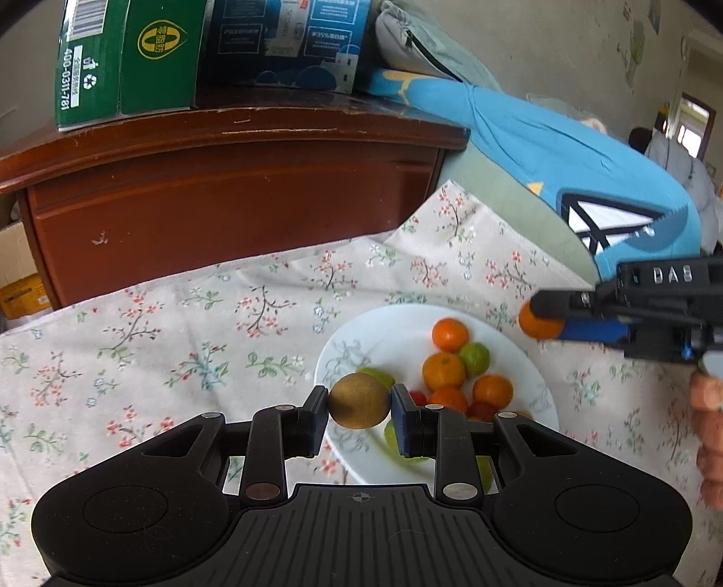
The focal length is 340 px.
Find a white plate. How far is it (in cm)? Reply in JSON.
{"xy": [390, 339], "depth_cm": 29.2}
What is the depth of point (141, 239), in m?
0.243
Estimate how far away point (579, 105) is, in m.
0.987
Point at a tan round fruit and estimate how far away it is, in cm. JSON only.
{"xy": [360, 400], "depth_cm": 14.1}
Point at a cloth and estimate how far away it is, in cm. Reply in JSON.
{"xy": [104, 374], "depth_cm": 20.6}
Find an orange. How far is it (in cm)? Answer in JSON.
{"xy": [450, 335], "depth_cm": 28.3}
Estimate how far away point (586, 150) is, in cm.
24.7
